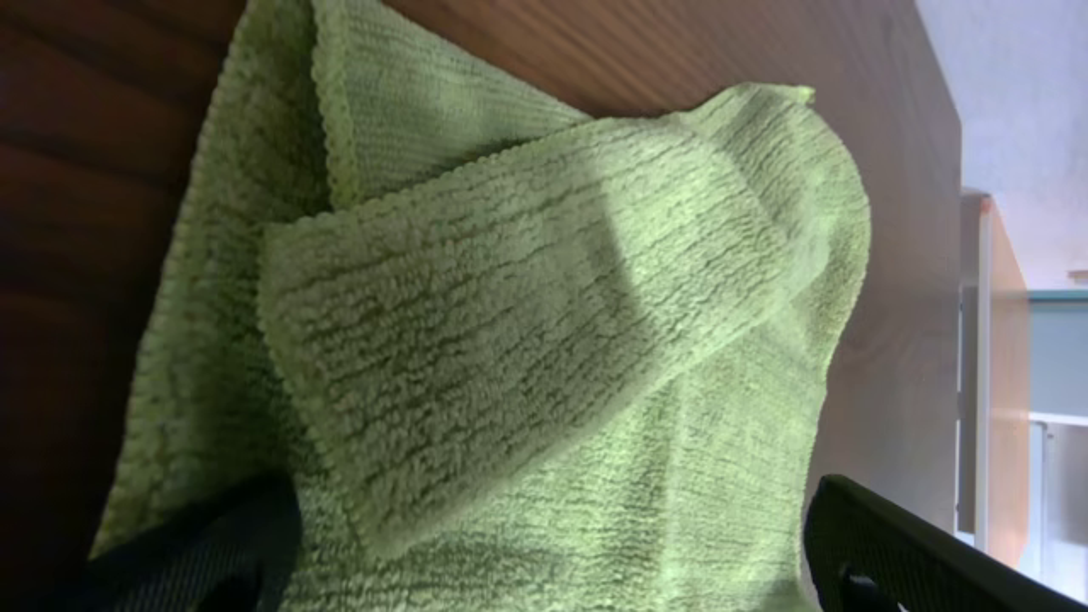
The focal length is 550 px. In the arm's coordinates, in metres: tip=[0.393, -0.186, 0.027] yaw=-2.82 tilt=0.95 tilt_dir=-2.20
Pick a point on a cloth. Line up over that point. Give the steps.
Cloth: pixel (504, 305)
Spot straight below the gripper: (496, 488)
Error right in the picture ≈ 0.004 m
Error up in the picture ≈ 0.034 m
Picture right, in the arm's axes = (cos(yaw), sin(yaw)) = (cos(-2.82), sin(-2.82)) = (-0.949, -0.316)
Picture up, in the arm's axes = (-sin(yaw), cos(yaw)) = (0.316, -0.949)
Move = error right × picture right + error up × picture up = 0.004 × (-0.949, -0.316) + 0.034 × (0.316, -0.949) = (0.007, -0.034) m
New position = tip + move = (0.393, -0.186) + (0.007, -0.034) = (0.400, -0.220) m
Length of the move = √(0.007² + (-0.034)²) = 0.035 m
Lined up already (within 0.02 m)? 0.035 ≥ 0.02, so no
